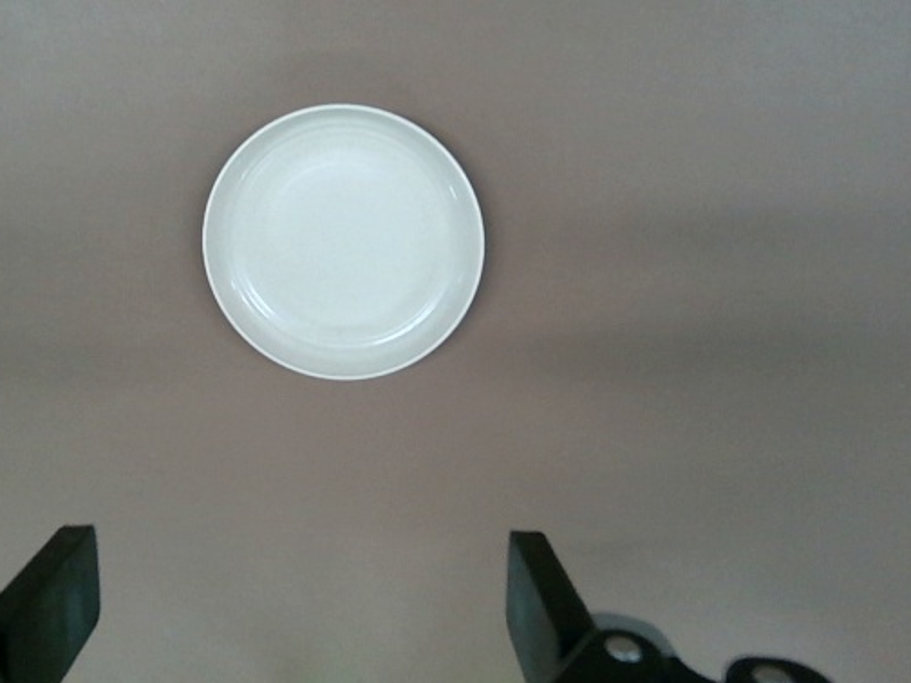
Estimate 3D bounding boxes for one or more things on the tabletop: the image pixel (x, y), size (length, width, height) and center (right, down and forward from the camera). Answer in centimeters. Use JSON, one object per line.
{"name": "white plate", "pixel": [340, 241], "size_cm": [19.4, 19.4, 1.9], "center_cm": [-8.1, -6.8, 49.7]}

